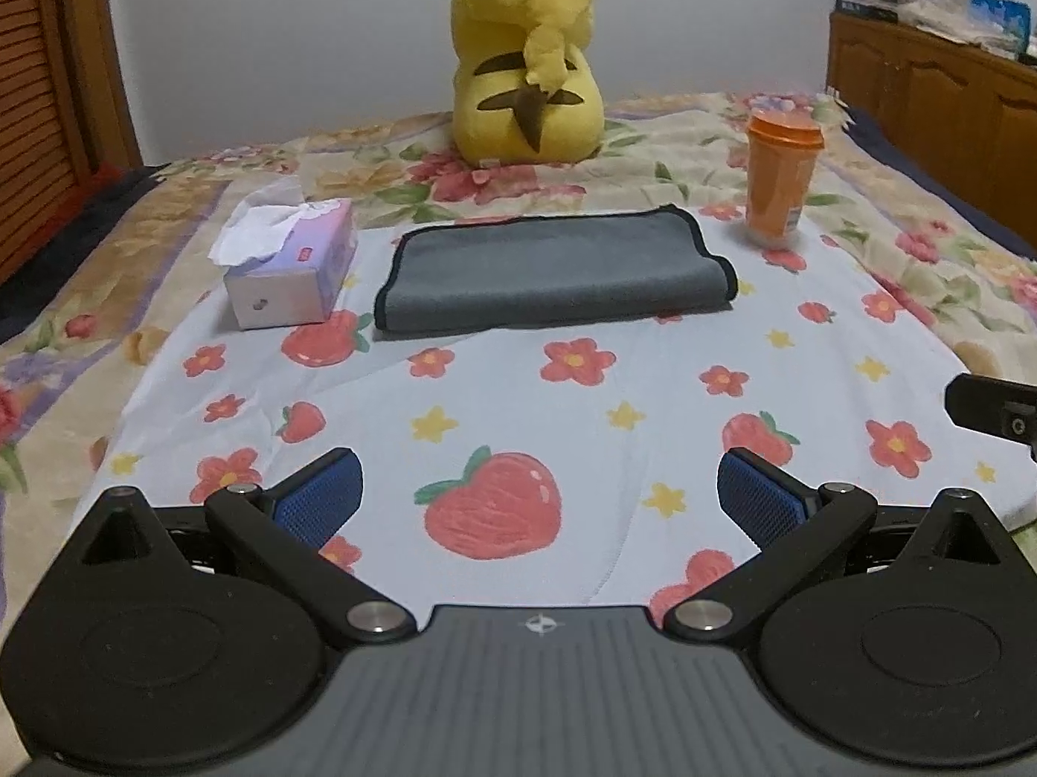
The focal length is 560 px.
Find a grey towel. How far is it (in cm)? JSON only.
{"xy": [528, 271], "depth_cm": 48.9}
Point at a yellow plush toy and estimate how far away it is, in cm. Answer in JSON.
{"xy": [528, 97], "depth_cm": 73.0}
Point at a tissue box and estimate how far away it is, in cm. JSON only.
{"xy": [288, 288], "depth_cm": 43.7}
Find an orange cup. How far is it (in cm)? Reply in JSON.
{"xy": [784, 140], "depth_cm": 48.2}
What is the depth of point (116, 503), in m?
0.074
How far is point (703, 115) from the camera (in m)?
1.012
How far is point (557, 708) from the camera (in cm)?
4.5
